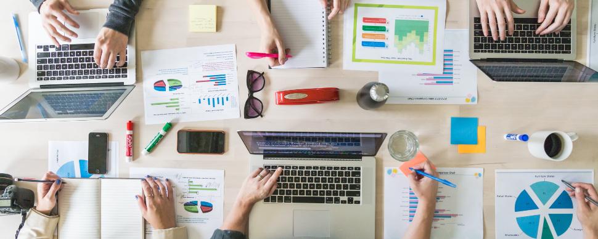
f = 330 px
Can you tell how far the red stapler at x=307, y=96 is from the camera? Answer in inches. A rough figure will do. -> Approximately 36 inches.
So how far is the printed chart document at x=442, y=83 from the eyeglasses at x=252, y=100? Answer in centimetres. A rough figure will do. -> Around 56 centimetres.
